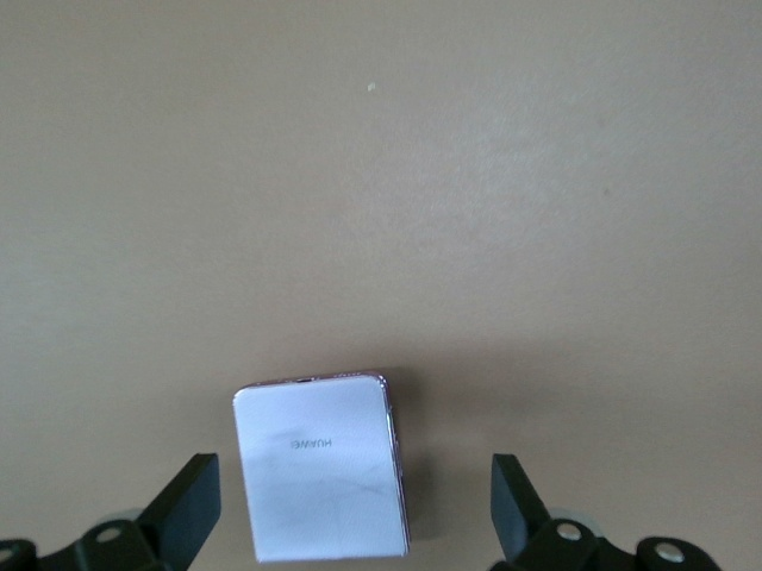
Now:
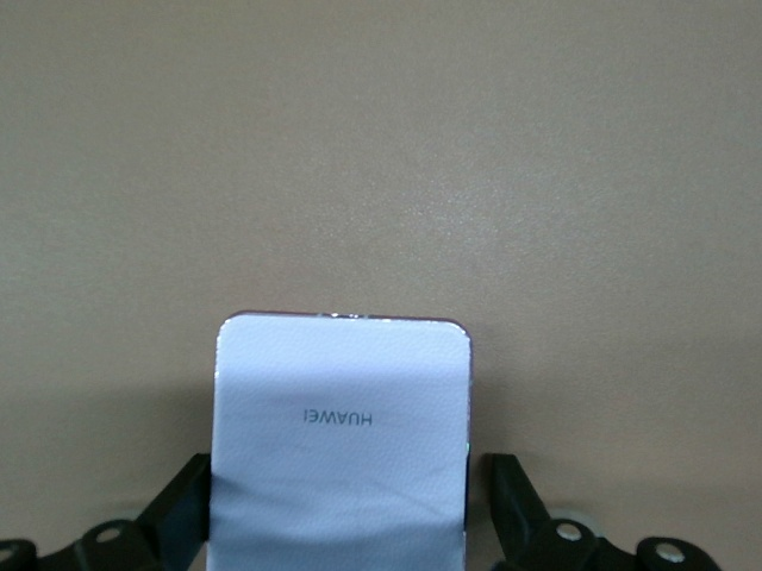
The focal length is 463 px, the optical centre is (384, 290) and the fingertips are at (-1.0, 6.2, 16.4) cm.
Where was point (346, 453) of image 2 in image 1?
[320, 464]
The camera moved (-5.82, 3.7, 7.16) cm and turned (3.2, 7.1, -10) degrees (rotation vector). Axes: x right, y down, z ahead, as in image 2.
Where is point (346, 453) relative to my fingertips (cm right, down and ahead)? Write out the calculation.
Match in image 1: (320, 464)
Lens distortion: small
Corrected for the turn = (320, 464) rotated by (-3.2, -7.1, 10) degrees = (225, 480)
Shift in x = 225 - 346 = -121 px
Pixels from centre = 225 - 384 = -159 px
Depth = (focal length × move right - pixels from centre × move ahead) / shift = (463 × (-5.82) - (-159) × 7.16) / (-121) = (-2694.66 - (-1138.44)) / (-121) = -1556.22 / (-121) = 12.9 cm
Right of the camera = (x - centre x) × depth / focal length = (346 - 384) × 12.9 / 463 = -1.1 cm
Down from the camera = (y - centre y) × depth / focal length = (453 - 290) × 12.9 / 463 = 4.5 cm
Offset = (right, down, depth) - fingertips = (-1.1, 4.5, 12.9) - (-1.0, 6.2, 16.4) = (-0.1, -1.7, -3.5) cm
Between the fingers? no
